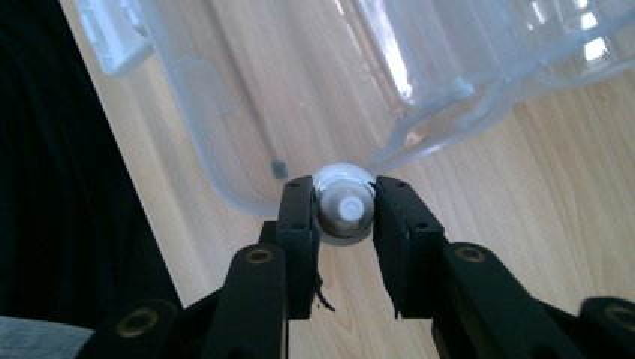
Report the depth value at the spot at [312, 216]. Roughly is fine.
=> 9 cm.
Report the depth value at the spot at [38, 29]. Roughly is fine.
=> 32 cm.
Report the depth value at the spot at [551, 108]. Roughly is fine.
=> 30 cm.
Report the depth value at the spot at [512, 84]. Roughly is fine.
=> 30 cm.
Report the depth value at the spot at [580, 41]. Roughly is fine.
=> 30 cm.
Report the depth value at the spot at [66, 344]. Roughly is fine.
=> 28 cm.
